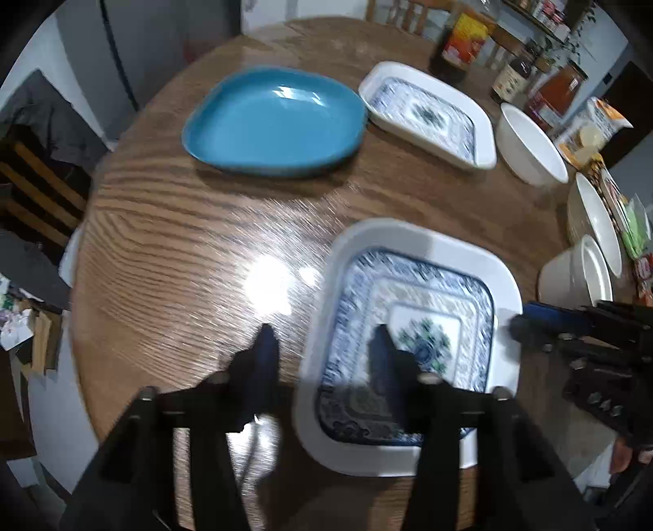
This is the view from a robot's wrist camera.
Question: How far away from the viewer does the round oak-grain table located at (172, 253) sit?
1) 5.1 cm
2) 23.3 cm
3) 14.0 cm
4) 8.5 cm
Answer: 3

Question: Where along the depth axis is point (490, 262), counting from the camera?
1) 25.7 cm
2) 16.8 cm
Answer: 2

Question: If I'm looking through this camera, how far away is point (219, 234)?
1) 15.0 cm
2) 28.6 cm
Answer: 1

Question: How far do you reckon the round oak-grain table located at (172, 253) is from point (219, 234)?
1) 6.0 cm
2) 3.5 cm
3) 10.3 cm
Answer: 2

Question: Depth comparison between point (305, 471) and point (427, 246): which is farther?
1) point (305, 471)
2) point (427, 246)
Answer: 2

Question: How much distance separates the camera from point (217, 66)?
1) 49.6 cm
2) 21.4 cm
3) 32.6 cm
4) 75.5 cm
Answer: 2

